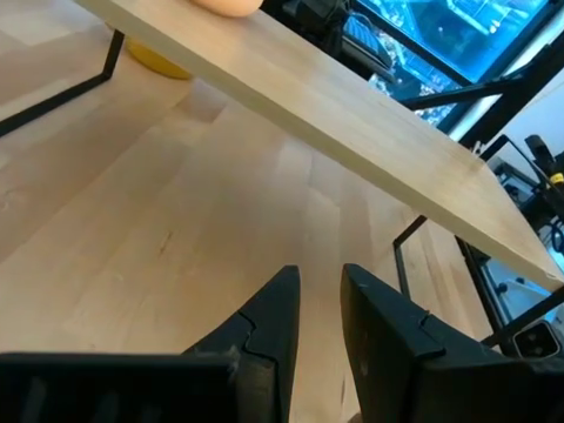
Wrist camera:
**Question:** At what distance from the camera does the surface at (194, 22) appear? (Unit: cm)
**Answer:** Approximately 23.0 centimetres.

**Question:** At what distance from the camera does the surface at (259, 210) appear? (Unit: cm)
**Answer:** Approximately 38.6 centimetres.

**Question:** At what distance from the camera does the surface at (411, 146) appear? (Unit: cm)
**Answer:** Approximately 29.3 centimetres.

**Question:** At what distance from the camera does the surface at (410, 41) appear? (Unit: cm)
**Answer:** Approximately 327.2 centimetres.

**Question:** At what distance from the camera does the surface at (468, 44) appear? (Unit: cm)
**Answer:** Approximately 327.7 centimetres.

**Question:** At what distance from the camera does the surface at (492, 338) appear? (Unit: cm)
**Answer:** Approximately 27.0 centimetres.

